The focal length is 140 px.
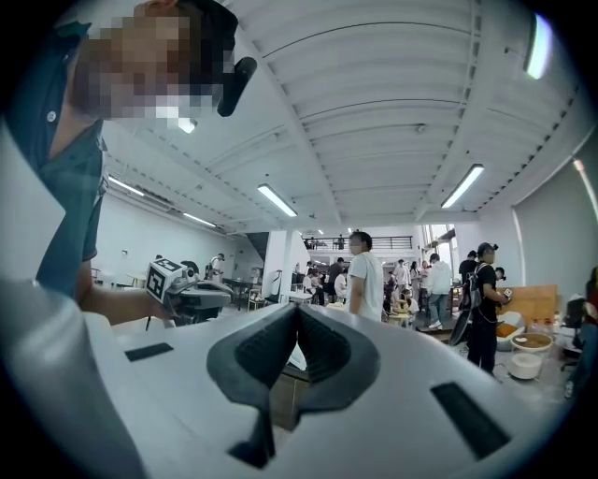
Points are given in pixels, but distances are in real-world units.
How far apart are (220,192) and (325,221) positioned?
2.755 metres

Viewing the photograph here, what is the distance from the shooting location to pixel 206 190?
281.9cm

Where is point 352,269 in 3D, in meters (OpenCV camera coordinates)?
(0.488, 0.306, 1.236)

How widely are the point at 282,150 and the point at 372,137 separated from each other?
1.142 metres

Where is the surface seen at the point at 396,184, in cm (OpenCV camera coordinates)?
(167.3, -89.9, 207.3)

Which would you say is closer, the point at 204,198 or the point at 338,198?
the point at 338,198

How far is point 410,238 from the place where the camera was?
454.6 cm

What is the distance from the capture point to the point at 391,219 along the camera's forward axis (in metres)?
3.098

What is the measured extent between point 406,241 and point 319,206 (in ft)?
13.000

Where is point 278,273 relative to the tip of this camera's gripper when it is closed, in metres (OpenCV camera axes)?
(-0.697, 1.186, 4.499)

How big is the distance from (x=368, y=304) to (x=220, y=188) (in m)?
3.006

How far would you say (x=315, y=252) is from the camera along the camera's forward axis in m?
5.291

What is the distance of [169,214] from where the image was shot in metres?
3.439

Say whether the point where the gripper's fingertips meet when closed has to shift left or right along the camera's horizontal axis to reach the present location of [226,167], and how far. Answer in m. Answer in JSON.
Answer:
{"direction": "left", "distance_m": 1.231}

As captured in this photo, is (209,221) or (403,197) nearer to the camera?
(403,197)

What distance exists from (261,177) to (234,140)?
82.3cm

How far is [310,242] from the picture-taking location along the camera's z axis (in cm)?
539.0

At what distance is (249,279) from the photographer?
474.0 cm

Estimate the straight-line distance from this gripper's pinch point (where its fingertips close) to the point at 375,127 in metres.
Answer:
1.855

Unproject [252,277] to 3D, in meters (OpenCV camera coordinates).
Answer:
(-1.744, 1.505, 4.954)

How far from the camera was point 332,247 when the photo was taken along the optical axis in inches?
203.06

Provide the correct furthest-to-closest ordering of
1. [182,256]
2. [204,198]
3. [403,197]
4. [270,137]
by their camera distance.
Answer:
[182,256], [204,198], [403,197], [270,137]

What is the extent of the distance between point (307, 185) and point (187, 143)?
2.091 metres

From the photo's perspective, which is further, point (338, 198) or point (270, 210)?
point (270, 210)

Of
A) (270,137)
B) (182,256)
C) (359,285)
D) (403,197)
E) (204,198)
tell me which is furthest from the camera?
(182,256)

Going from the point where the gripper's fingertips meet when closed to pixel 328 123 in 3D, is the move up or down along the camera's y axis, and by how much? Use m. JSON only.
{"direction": "up", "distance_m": 1.274}

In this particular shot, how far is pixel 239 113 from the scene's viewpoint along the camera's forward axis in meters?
1.178
